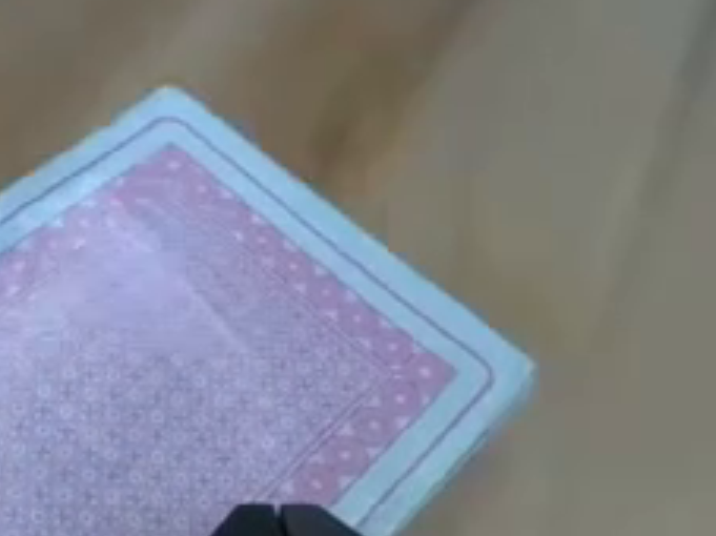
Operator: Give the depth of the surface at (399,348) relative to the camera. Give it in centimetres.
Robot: I'd estimate 14.0 cm.
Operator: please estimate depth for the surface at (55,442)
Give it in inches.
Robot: The depth is 4.6 in.
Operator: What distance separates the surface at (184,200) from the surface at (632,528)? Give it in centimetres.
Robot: I'd say 7.7 cm.
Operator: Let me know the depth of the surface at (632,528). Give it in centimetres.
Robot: Approximately 14.4 cm.
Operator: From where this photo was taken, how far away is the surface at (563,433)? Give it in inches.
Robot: The camera is 5.9 in from the surface at (563,433).
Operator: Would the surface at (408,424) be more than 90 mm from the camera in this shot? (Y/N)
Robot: Y.
